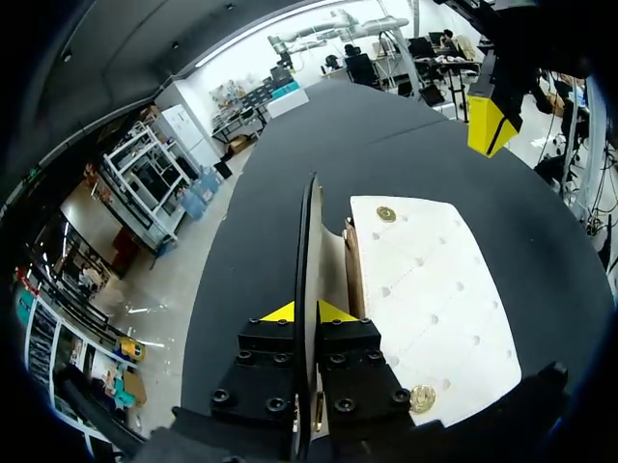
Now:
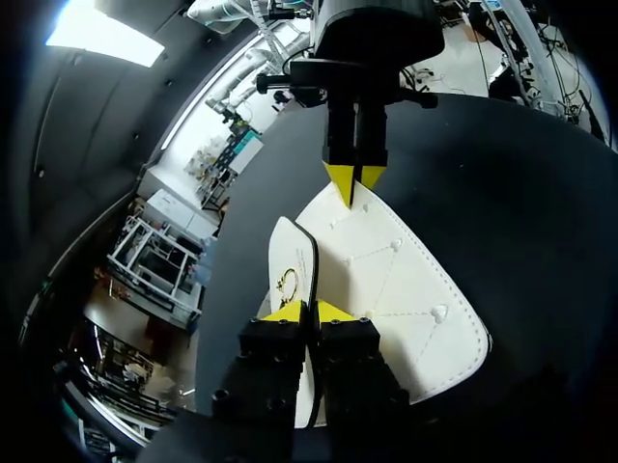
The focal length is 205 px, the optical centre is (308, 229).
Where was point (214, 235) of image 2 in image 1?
[215, 167]
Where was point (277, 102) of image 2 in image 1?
[327, 65]
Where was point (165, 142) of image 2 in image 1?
[202, 61]
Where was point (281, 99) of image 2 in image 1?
[332, 64]
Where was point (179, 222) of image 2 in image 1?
[185, 142]
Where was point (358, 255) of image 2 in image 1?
[480, 280]
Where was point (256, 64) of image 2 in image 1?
[337, 24]
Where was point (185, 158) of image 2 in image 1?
[215, 83]
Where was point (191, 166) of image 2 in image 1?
[218, 92]
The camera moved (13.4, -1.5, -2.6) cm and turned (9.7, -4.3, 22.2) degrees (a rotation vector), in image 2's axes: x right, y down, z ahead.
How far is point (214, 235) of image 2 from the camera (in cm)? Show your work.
Match in image 1: (215, 167)
Lens distortion: too large to triangulate
Depth: about 391.6 cm
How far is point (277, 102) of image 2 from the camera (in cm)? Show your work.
Match in image 1: (327, 65)
Lens distortion: too large to triangulate
Depth: about 461.6 cm
